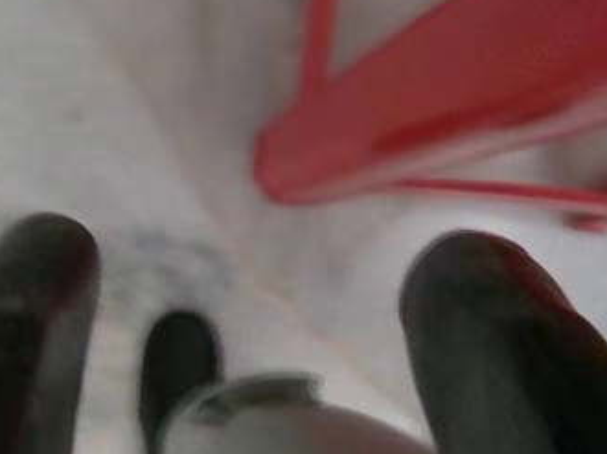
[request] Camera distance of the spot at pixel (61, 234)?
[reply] 9.8 centimetres
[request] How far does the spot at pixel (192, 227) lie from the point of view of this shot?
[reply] 62.9 centimetres
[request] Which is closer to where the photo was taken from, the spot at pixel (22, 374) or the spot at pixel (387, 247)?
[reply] the spot at pixel (22, 374)
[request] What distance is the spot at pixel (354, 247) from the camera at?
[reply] 66.3 centimetres
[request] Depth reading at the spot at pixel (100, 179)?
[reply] 61.1 centimetres
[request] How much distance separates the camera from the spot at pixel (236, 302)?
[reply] 63.9 centimetres
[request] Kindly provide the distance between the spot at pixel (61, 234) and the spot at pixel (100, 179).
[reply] 53.3 centimetres
